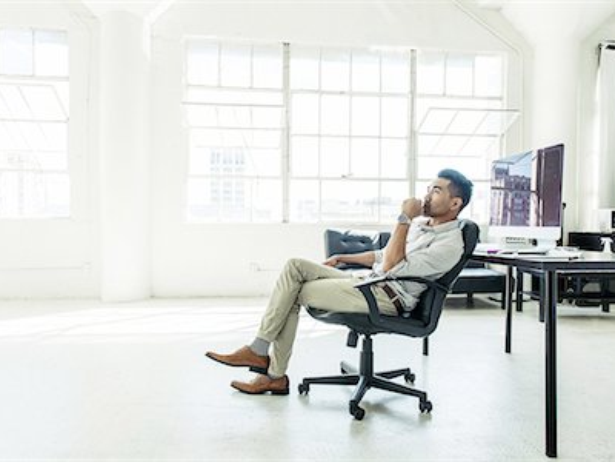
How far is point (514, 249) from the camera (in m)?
2.555
